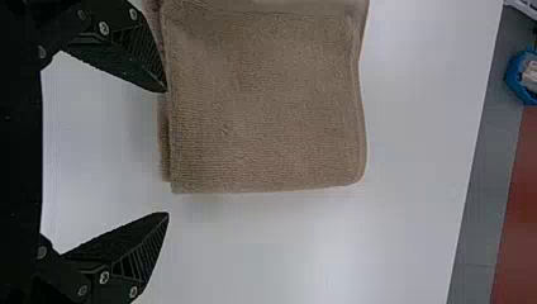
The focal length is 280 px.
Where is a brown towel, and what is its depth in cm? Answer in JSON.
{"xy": [261, 133], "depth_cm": 24.0}
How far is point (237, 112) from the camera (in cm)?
23.5
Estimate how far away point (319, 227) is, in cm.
29.2
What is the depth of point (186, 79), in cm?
22.1
